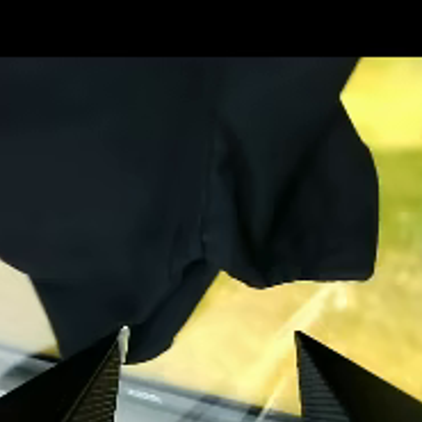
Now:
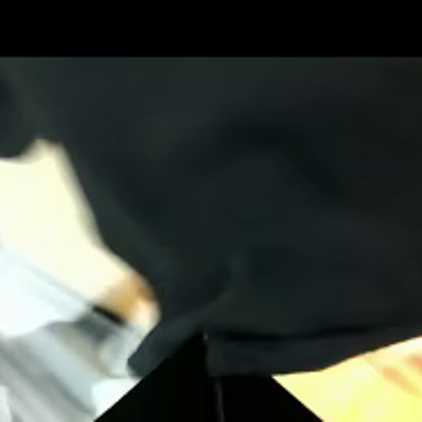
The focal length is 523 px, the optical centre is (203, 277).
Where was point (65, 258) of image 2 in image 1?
[11, 322]
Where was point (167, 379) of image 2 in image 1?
on the gripper
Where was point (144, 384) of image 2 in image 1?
on the gripper
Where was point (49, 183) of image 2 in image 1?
out of view
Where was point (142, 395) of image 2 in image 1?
on the gripper
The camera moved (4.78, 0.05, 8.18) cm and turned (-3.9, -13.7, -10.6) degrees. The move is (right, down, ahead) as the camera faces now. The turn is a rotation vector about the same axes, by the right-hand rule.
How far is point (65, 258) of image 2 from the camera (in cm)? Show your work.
In image 1: (11, 322)
Lens distortion: small
With the camera's turn undone = (11, 322) rotated by (3.9, 13.7, 10.6) degrees = (142, 262)
Parallax in x = 142 - 65 = 77 px
Pixels from centre = 142 - 203 = -61 px
Depth = (focal length · move right - pixels from centre · move ahead) / parallax = (523 · 4.78 - (-61) · 8.18) / 77 = (2499.94 - (-498.98)) / 77 = 2998.92 / 77 = 38.9 cm
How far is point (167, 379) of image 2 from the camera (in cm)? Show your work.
In image 1: it moves with the camera, so can't triangulate
Estimated depth ≈ 15.0 cm
